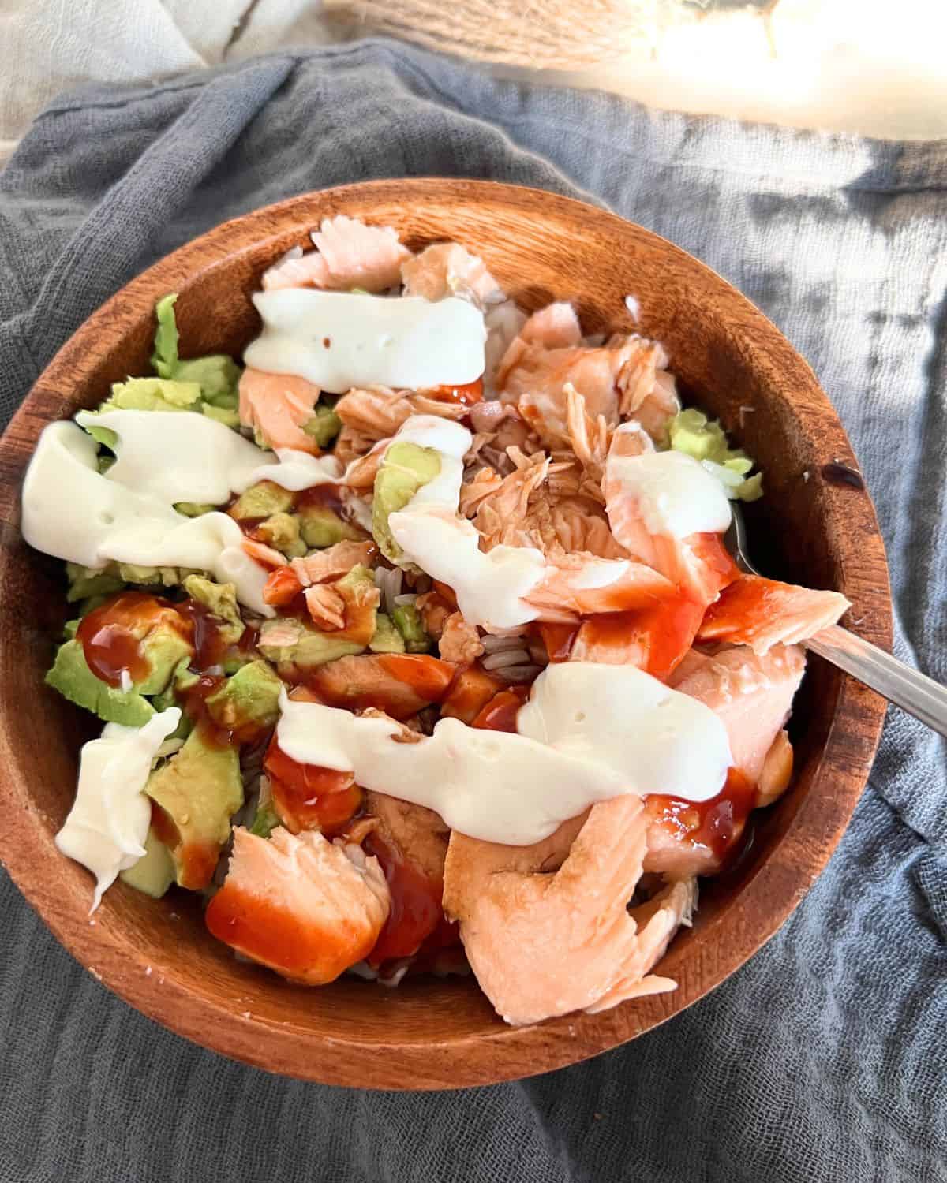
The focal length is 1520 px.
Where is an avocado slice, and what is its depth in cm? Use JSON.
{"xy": [198, 804], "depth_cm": 31.2}
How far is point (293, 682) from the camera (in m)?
0.32
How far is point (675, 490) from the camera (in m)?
0.31
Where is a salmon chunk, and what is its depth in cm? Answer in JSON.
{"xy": [560, 915], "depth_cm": 28.8}
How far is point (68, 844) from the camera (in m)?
0.31
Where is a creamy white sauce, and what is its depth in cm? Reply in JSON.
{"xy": [533, 761], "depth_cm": 29.4}
